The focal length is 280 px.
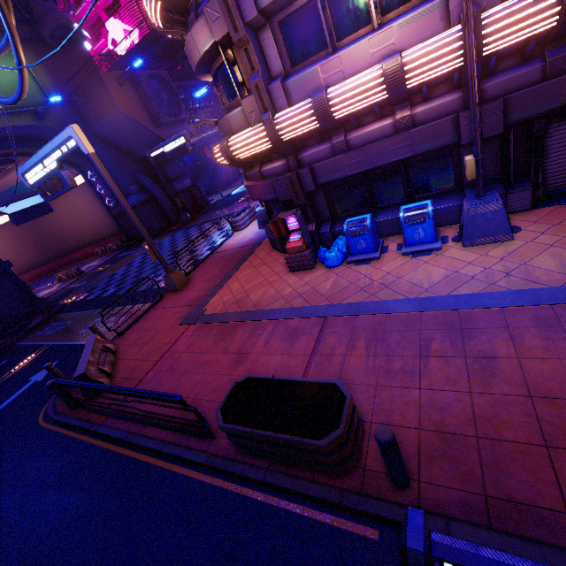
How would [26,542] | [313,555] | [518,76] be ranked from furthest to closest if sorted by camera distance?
[518,76]
[26,542]
[313,555]

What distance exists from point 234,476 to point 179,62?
4517 cm

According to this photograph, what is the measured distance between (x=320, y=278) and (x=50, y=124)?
92.4 feet

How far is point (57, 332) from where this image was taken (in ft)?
50.9

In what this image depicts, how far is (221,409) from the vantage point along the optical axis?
15.9ft

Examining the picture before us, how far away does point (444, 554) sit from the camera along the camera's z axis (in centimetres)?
301

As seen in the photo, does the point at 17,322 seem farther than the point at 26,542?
Yes

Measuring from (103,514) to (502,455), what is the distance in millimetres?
6568

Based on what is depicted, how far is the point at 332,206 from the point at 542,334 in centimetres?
709

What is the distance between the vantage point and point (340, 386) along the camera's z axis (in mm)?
4254

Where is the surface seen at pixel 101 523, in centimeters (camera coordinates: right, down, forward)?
(-324, 428, 504)

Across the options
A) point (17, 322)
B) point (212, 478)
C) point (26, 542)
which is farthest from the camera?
point (17, 322)

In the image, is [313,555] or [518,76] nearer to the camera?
[313,555]

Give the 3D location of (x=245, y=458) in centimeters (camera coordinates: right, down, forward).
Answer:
(-64, 298, 481)

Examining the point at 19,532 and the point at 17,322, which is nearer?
the point at 19,532

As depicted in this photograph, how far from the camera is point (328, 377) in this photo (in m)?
5.58

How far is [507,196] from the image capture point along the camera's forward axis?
304 inches

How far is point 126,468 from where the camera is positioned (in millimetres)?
5859

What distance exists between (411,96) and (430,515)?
29.5 feet

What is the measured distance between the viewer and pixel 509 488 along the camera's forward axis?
3.25 metres

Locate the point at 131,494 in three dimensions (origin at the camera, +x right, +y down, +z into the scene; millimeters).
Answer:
(-2835, 3959, 5289)

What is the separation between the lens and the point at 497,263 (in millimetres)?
6457

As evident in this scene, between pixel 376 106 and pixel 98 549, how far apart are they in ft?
35.7
